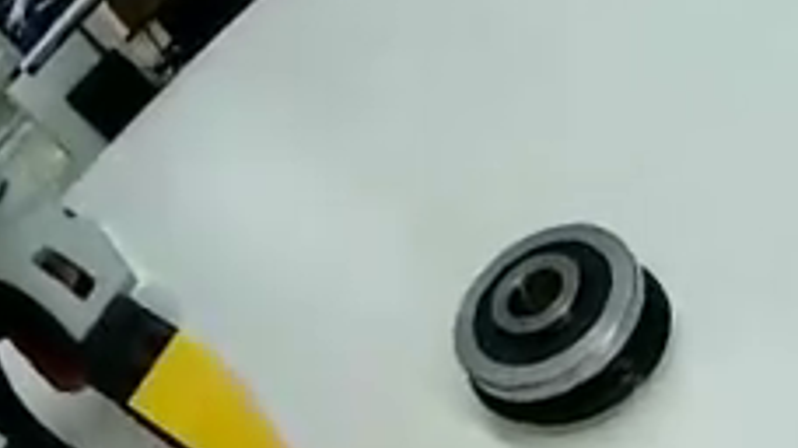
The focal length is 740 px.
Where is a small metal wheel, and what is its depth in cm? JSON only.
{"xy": [561, 323], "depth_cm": 13.6}
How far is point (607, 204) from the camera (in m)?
0.178
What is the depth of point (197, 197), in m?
0.368
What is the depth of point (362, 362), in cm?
20.0
